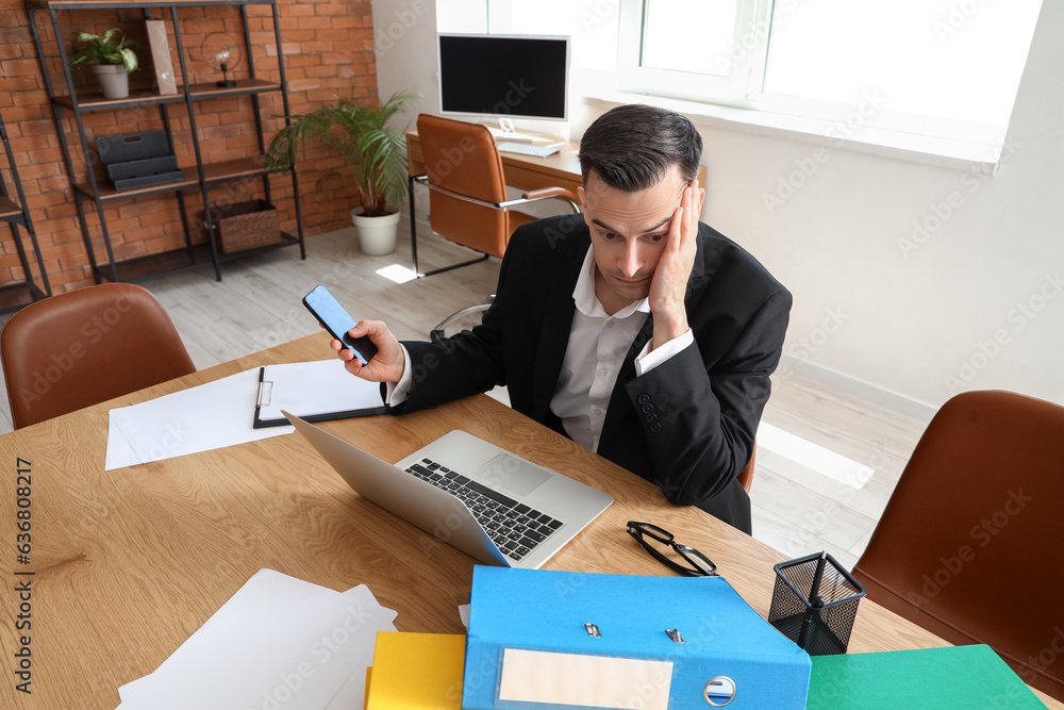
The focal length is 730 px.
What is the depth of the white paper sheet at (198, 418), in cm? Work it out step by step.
Opposite edges: (105, 467), (293, 427)
Actual span ≈ 34.8 cm
Apparent span = √((293 − 105)² + (467 − 427)²) = 192 px
Depth = focal length × actual span / apparent span = 730 × 34.8 / 192 = 132.3 cm
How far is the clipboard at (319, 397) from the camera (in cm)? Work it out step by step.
Opposite edges: (257, 400), (379, 388)
Actual span ≈ 23.7 cm
Apparent span = √((379 − 257)² + (400 − 388)²) = 123 px
Depth = focal length × actual span / apparent span = 730 × 23.7 / 123 = 140.7 cm
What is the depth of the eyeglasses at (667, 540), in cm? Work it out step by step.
Opposite edges: (627, 522), (712, 575)
Actual span ≈ 13.9 cm
Apparent span = √((712 − 627)² + (575 − 522)²) = 100 px
Depth = focal length × actual span / apparent span = 730 × 13.9 / 100 = 101.5 cm
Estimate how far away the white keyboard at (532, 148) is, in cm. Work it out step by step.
Opposite edges: (498, 144), (556, 153)
Actual span ≈ 29.7 cm
Apparent span = √((556 − 498)² + (153 − 144)²) = 59 px
Depth = focal length × actual span / apparent span = 730 × 29.7 / 59 = 367.5 cm
